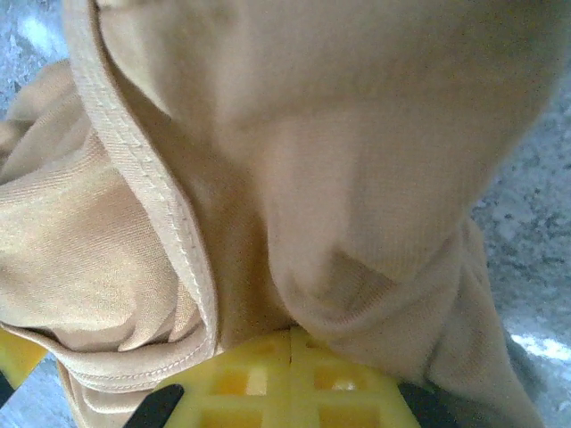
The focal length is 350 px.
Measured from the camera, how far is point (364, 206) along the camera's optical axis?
0.067 m

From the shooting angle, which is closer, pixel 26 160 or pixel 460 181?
pixel 460 181

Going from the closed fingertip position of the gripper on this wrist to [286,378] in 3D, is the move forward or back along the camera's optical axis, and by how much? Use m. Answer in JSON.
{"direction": "back", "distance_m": 0.027}

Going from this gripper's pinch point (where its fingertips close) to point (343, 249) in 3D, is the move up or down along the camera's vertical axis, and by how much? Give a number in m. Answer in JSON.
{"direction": "up", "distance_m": 0.029}

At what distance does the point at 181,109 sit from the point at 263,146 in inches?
0.82

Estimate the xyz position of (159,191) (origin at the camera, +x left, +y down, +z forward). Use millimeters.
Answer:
(30, -5, 82)

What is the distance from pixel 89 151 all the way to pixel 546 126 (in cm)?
10.5

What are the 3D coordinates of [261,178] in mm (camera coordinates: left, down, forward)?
(6, -8, 79)

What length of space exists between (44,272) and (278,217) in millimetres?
83

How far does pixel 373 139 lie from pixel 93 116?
64mm

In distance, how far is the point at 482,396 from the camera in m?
0.070

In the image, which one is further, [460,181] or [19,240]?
[19,240]

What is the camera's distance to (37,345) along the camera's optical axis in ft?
0.534

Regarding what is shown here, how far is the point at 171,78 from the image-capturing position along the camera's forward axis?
0.251ft

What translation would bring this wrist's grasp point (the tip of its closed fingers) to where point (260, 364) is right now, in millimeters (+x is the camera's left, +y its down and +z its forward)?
(7, -4, -21)

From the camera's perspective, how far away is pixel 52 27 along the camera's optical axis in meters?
0.127

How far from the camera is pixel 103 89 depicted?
7.7 cm

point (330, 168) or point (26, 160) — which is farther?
point (26, 160)

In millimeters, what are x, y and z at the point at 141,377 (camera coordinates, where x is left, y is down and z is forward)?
(48, 54, 115)

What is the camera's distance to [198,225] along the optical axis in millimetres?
82

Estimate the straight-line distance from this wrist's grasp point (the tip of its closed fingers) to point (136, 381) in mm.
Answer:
61

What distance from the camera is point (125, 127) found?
3.08 inches

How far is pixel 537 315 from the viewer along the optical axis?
7.8cm

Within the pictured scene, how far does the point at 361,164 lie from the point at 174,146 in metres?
0.043

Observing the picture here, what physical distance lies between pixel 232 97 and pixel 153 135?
0.020 metres
